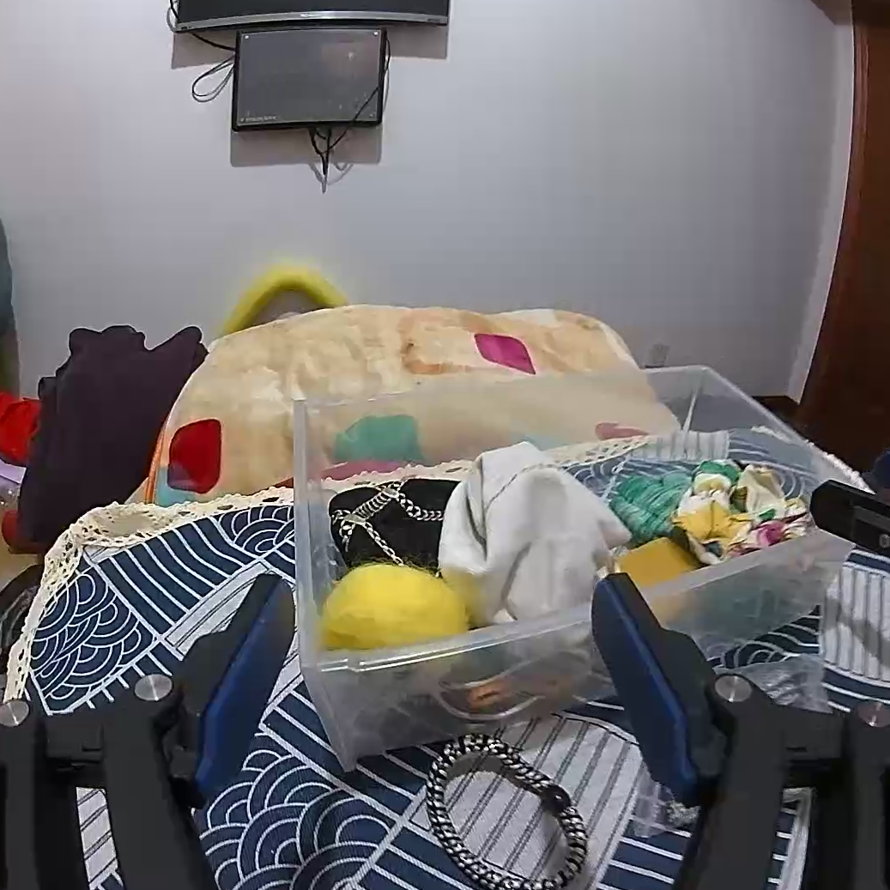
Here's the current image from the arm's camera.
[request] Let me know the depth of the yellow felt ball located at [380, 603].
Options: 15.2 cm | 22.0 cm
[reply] 15.2 cm
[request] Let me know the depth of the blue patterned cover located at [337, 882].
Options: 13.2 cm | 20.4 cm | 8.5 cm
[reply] 13.2 cm
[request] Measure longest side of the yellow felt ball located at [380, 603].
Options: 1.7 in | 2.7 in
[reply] 1.7 in
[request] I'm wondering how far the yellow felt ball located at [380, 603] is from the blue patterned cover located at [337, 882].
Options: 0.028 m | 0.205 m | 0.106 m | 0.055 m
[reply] 0.106 m
